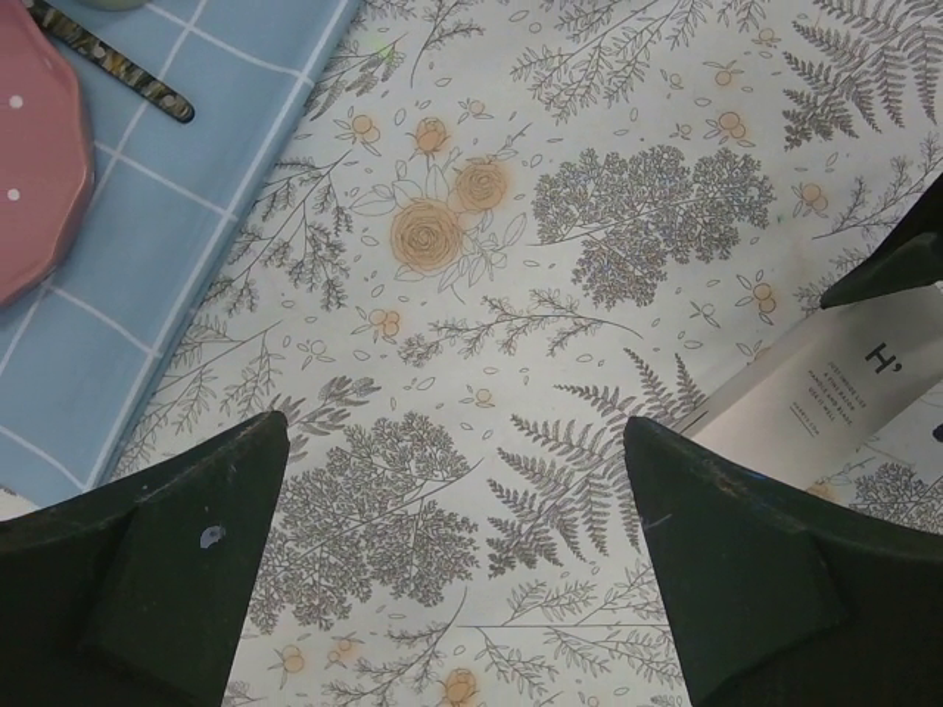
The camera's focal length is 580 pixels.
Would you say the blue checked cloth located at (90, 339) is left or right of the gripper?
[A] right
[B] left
B
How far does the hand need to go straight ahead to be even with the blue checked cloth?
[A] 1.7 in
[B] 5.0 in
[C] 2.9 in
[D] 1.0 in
B
